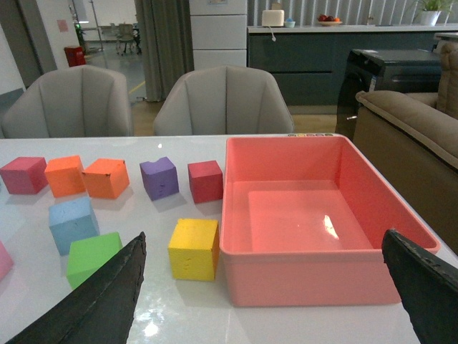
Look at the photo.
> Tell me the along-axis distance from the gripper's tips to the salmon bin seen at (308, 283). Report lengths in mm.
154
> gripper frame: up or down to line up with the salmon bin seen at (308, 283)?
down
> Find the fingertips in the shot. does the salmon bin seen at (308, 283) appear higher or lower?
lower
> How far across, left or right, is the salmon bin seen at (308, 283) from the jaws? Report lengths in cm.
right: 8.6
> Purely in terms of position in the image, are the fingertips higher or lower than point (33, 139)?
lower
